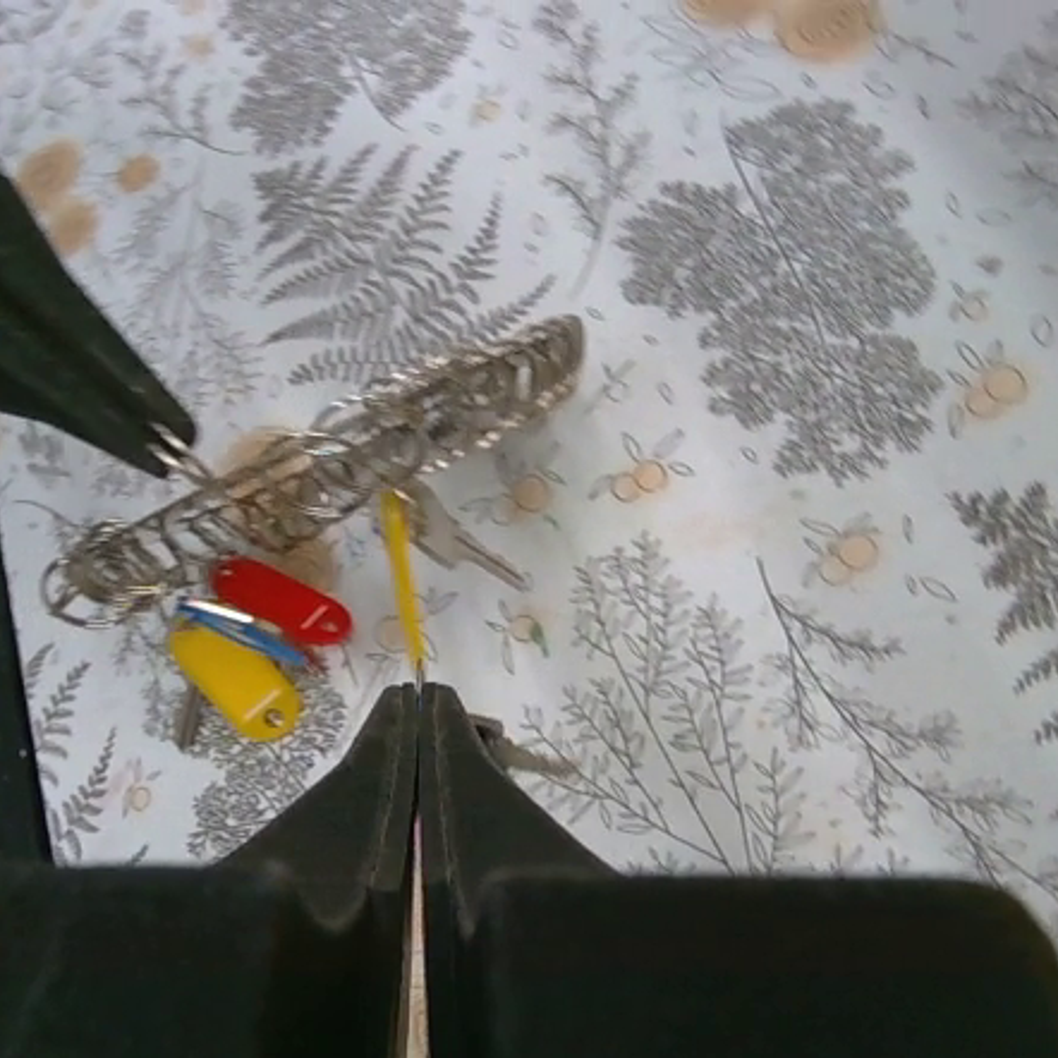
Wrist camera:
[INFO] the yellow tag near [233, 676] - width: 21 mm
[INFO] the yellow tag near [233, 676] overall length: 45 mm
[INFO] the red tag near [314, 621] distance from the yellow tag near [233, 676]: 30 mm
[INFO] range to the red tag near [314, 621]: 288 mm
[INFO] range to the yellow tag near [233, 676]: 286 mm
